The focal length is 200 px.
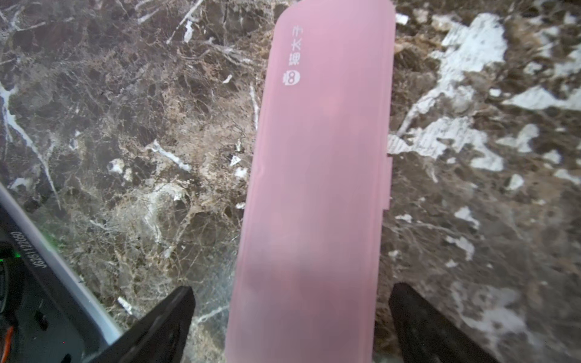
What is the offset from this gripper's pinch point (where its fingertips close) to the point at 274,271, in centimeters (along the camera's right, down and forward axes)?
(-0.8, -0.4, 1.9)

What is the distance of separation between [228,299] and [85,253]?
12.4 centimetres

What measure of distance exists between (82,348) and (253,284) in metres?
0.132

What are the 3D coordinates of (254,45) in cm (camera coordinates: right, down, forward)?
(-2.6, -9.8, 15.6)

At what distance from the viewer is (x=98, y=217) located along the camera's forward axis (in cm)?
16.0

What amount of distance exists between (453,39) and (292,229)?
0.148 metres

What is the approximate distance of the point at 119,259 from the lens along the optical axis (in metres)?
0.151

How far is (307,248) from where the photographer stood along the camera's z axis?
11.2 centimetres

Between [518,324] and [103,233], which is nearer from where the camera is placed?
[518,324]

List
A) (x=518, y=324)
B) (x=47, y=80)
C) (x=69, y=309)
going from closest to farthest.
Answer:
(x=518, y=324), (x=69, y=309), (x=47, y=80)

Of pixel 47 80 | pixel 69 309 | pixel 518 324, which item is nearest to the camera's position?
pixel 518 324

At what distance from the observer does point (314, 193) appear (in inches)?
4.59

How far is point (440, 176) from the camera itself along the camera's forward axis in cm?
11.6

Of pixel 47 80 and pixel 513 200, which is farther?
pixel 47 80

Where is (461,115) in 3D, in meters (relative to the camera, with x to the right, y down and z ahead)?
(0.102, -0.037, 0.119)

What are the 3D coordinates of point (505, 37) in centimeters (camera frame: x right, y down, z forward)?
(12.9, -8.0, 12.1)

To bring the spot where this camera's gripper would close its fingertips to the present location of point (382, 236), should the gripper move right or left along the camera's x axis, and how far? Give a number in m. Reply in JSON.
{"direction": "right", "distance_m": 0.054}

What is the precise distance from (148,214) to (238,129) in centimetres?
9.0

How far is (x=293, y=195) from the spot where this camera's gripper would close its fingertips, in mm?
49

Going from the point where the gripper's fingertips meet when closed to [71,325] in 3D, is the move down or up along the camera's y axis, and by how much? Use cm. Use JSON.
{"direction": "down", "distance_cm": 4.4}

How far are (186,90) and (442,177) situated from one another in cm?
18.7

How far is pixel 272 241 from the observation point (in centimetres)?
11.7

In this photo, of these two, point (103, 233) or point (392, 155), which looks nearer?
point (392, 155)

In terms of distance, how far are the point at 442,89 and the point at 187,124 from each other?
0.175 m

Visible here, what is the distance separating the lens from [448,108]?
12.1 centimetres

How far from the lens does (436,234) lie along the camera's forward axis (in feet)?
0.369

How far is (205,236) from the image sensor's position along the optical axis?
0.140m
